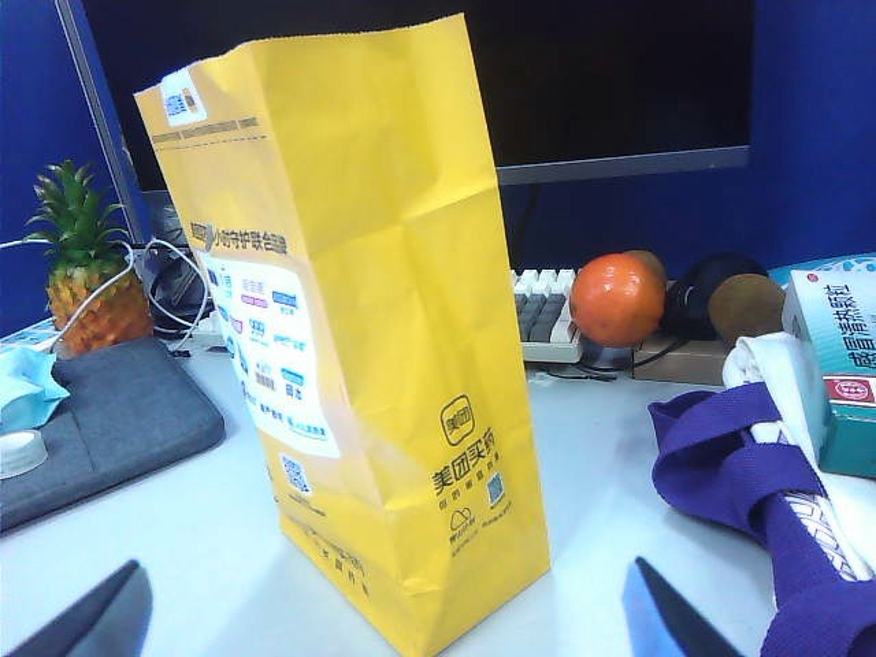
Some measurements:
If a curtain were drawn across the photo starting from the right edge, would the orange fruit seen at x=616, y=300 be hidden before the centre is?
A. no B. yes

B.

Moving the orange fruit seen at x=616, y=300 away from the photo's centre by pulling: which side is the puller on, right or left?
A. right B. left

A.

